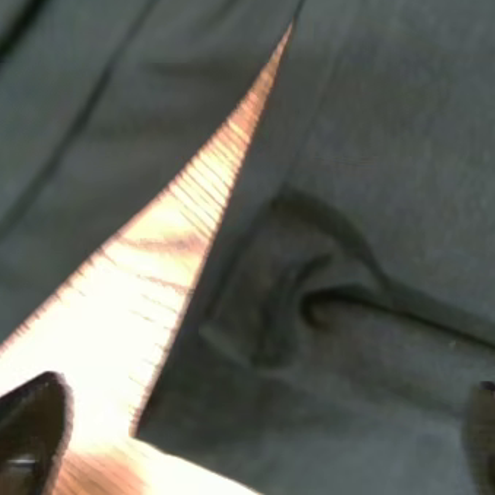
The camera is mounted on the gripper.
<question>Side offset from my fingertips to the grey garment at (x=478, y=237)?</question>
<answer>Right: 7.7 cm.</answer>
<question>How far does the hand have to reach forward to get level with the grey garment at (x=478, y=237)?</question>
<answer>8.5 cm.</answer>
